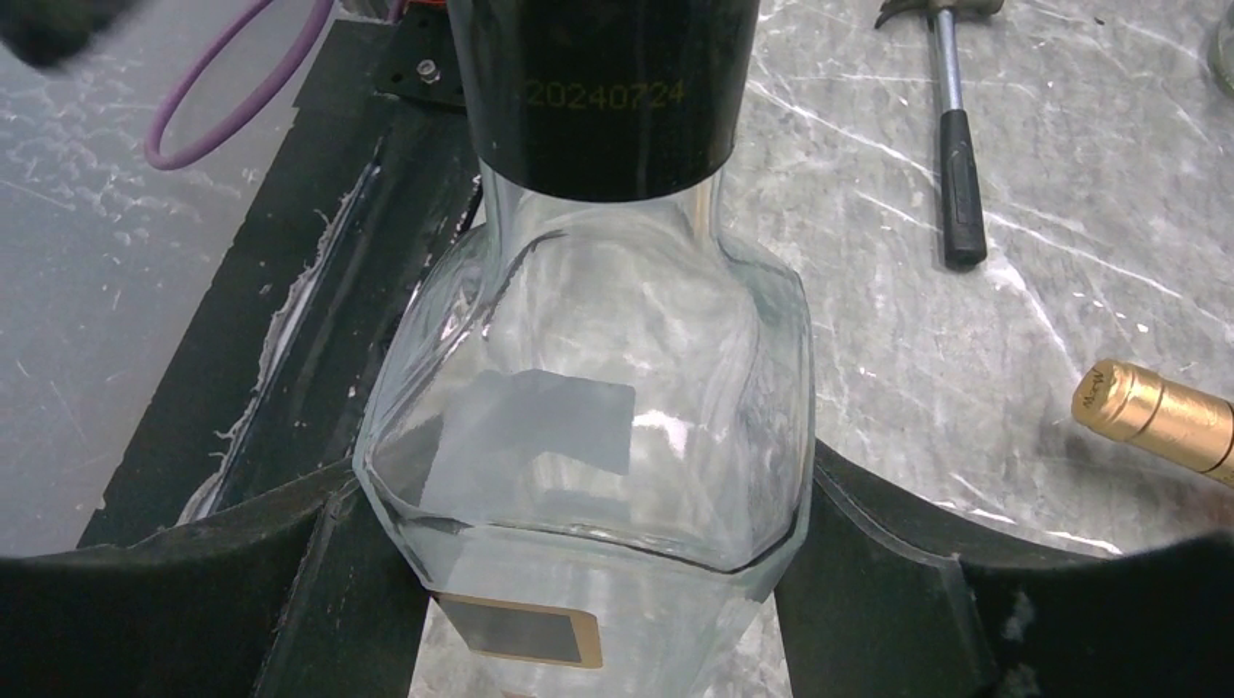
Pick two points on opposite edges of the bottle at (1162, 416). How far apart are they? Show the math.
Physical span: about 2.6 cm
Edge pixels: (1149, 451), (1176, 383)
Span in the image = sqrt((1176 - 1149)^2 + (451 - 383)^2) = 73 px
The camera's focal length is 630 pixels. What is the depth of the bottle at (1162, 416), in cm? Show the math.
Distance = focal length * physical span / span in the image = 630 * 2.6 / 73 = 22.4 cm
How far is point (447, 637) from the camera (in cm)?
26.5
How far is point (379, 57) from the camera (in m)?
0.366
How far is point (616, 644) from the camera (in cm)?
9.9
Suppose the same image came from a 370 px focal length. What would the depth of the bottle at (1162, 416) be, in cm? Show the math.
Distance = focal length * physical span / span in the image = 370 * 2.6 / 73 = 13.2 cm
